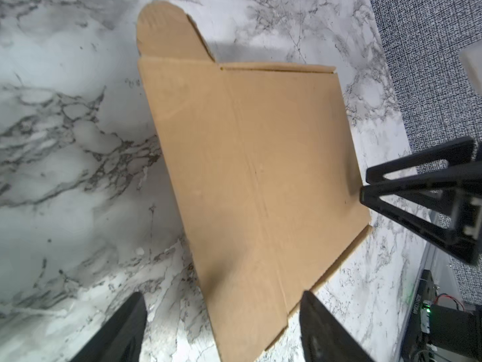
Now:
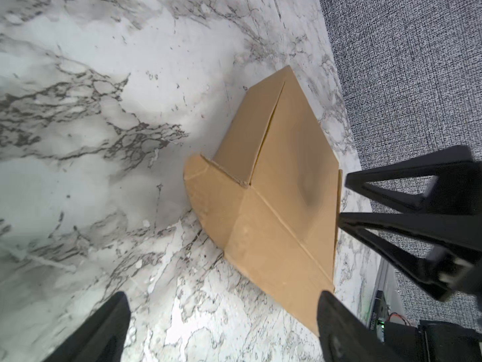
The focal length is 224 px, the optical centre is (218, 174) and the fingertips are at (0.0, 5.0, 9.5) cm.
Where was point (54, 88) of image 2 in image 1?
[18, 126]
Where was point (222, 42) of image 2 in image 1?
[219, 17]
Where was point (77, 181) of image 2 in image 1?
[57, 223]
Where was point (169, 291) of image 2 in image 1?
[172, 316]
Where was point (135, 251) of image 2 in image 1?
[130, 282]
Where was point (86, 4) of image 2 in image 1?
[44, 15]
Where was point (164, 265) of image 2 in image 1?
[165, 290]
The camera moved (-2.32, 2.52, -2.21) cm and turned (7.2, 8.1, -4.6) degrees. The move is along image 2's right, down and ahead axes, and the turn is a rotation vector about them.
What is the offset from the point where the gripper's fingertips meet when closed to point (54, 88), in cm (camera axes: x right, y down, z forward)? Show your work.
In image 1: (18, 126)
Lens distortion: small
Corrected for the turn = (18, 126) rotated by (-7.2, -8.1, 4.6) degrees = (-37, 131)
Disparity in x = -37 − 54 = -91 px
Pixels from centre = -37 − 218 = -255 px
Depth = (focal length × move right − pixels from centre × move ahead) / disparity = (224 × (-2.32) − (-255) × (-2.21)) / (-91) = (-519.68 − 563.55) / (-91) = -1083.23 / (-91) = 11.9 cm
Right of the camera ≈ -8.8 cm
Down from the camera ≈ -4.3 cm
Offset = (right, down, depth) − fingertips = (-8.8, -4.3, 11.9) − (0.0, 5.0, 9.5) = (-8.8, -9.3, 2.4) cm
Between the fingers? no
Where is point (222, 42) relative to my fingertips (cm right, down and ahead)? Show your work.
In image 1: (219, 17)
Lens distortion: small
Corrected for the turn = (219, 17) rotated by (-7.2, -8.1, 4.6) degrees = (199, 54)
Disparity in x = 199 − 222 = -23 px
Pixels from centre = 199 − 218 = -19 px
Depth = (focal length × move right − pixels from centre × move ahead) / disparity = (224 × (-2.32) − (-19) × (-2.21)) / (-23) = (-519.68 − 41.99) / (-23) = -561.67 / (-23) = 24.4 cm
Right of the camera ≈ 0.4 cm
Down from the camera ≈ -13.5 cm
Offset = (right, down, depth) − fingertips = (0.4, -13.5, 24.4) − (0.0, 5.0, 9.5) = (0.4, -18.5, 14.9) cm
Between the fingers? no
